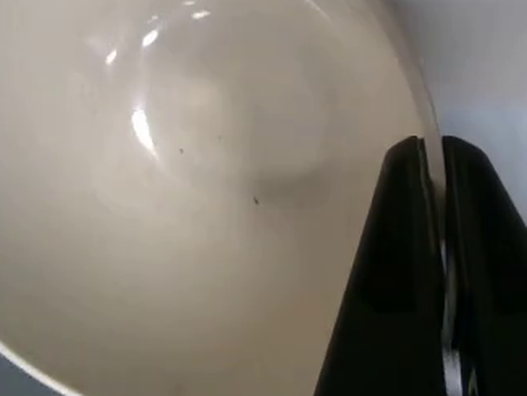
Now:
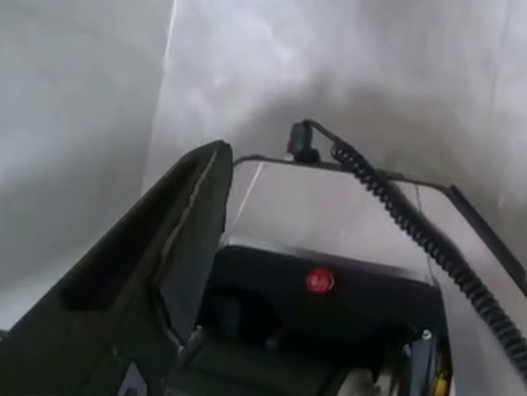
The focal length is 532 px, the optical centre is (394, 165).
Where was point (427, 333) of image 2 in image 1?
out of view
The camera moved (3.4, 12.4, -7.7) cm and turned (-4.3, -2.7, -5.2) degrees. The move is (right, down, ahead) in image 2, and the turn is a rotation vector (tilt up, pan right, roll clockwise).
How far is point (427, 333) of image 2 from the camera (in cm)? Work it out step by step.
In image 1: out of view, so can't triangulate
Depth by eye ≈ 53.2 cm
